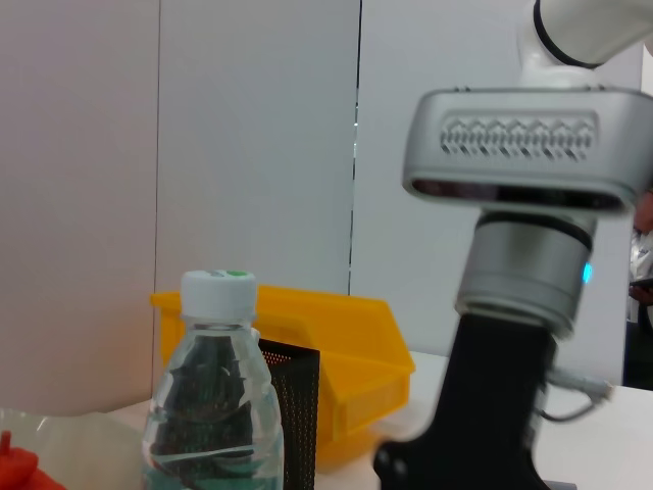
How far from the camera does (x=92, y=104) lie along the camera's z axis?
0.60 m

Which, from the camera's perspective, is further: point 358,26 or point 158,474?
point 358,26

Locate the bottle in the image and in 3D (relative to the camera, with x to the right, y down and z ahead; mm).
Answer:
(216, 409), at (-41, 64, 247)

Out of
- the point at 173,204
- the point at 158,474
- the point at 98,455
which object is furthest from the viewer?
the point at 173,204

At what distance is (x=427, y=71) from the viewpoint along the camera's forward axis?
94.3 cm

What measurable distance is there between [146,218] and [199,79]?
0.587 ft

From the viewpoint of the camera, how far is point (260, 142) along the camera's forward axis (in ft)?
2.67

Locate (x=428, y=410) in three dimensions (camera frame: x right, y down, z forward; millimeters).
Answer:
(115, 175, 667)

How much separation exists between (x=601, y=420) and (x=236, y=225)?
469mm

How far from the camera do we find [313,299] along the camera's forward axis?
0.65 m

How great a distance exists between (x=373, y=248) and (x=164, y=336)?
46.9cm

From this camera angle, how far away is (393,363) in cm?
60.0

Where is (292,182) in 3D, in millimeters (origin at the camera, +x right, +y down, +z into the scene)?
(-39, -93, 878)

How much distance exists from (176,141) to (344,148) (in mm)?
358

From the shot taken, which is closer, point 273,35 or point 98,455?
point 98,455

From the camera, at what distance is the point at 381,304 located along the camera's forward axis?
609mm

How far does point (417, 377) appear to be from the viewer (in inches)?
31.57

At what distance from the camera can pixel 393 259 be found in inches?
38.52
